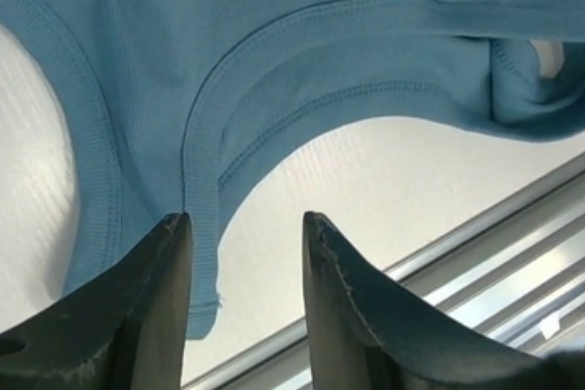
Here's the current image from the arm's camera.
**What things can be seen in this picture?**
A blue stitched garment, a pale table surface, a grooved silvery metal rail and two dark gripper fingers.

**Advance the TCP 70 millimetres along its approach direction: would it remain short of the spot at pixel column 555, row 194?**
Yep.

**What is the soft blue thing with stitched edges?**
A piece of clothing or fabric

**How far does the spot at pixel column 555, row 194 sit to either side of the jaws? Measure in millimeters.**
192 millimetres right.

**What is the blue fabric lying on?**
A pale, whitish tabletop

